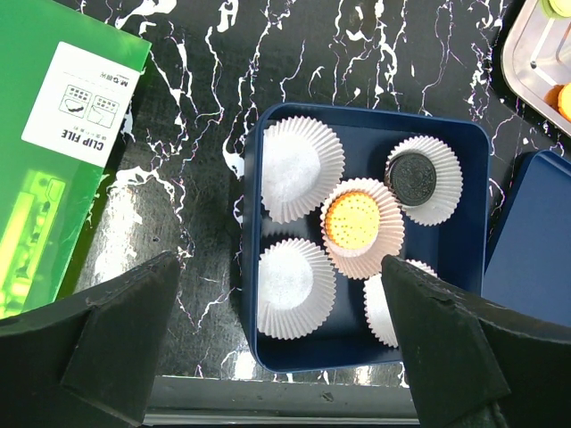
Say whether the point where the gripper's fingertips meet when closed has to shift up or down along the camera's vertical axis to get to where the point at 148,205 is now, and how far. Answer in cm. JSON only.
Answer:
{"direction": "up", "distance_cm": 2.8}

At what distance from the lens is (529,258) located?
35.6cm

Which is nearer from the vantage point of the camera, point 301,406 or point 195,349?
point 195,349

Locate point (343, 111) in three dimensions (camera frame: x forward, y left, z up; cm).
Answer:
(24.3, -4.0, 7.4)

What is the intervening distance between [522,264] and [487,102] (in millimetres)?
168

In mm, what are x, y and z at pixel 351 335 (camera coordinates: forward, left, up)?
(306, -57, -104)

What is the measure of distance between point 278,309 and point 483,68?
0.30 m

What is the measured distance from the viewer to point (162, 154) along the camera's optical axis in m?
0.26

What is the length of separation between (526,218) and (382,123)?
0.20 meters

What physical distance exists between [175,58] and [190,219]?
0.404ft

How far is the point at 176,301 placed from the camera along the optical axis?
0.27 metres

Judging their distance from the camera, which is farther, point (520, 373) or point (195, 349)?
point (195, 349)

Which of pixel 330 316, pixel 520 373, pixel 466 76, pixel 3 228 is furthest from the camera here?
pixel 466 76

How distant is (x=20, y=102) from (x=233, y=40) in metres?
0.15

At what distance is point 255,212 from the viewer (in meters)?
0.23

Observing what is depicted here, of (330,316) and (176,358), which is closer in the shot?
(176,358)

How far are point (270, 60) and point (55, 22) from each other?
149 millimetres

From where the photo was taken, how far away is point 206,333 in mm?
278

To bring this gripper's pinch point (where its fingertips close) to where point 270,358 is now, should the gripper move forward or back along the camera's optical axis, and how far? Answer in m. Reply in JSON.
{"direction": "forward", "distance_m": 0.102}

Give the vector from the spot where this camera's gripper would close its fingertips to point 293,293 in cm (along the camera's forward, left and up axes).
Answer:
(14.2, -0.8, -4.5)

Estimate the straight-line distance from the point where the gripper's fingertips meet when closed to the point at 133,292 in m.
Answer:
0.06

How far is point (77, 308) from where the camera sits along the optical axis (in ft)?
0.27

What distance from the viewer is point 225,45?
270 millimetres

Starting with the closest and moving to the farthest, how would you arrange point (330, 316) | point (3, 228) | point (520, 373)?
point (520, 373) → point (3, 228) → point (330, 316)

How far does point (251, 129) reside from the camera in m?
0.26

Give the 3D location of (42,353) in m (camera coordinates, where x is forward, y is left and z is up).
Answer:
(0.064, 0.046, -0.026)

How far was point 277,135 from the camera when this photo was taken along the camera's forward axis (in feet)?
0.85
